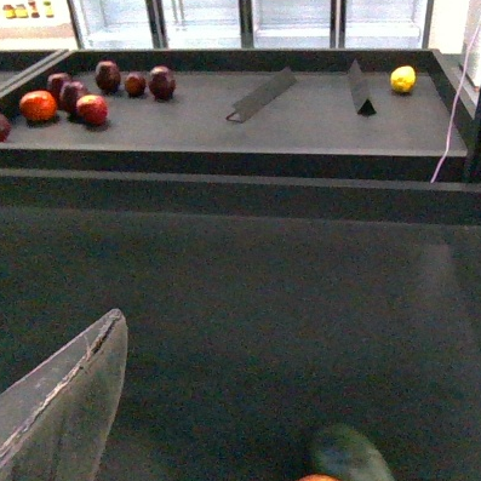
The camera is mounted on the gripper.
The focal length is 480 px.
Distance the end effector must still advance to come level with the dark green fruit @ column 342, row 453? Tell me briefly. Approximately 0.208m.
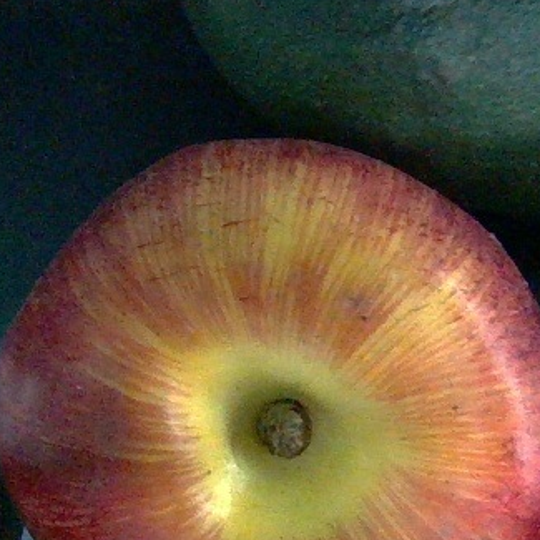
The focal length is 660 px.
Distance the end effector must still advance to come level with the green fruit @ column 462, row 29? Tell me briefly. Approximately 0.013m.
